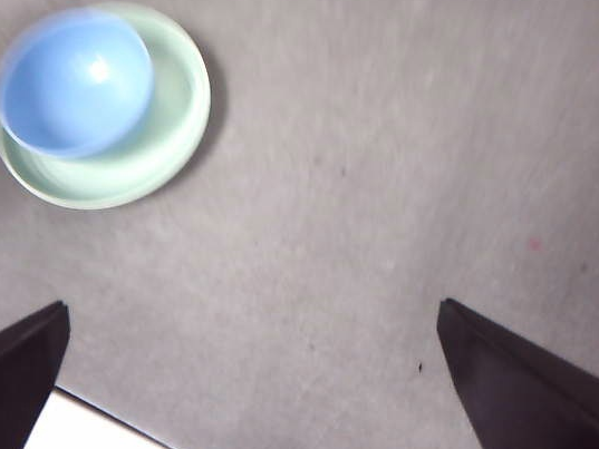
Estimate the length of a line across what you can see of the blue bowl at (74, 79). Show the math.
True size ≈ 13.5 cm
Opposite edges: (2, 125), (144, 45)
Apparent size = √((144 - 2)² + (125 - 45)²) = 163 px
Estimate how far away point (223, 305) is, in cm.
41.0
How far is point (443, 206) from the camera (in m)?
0.420
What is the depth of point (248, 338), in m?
0.399
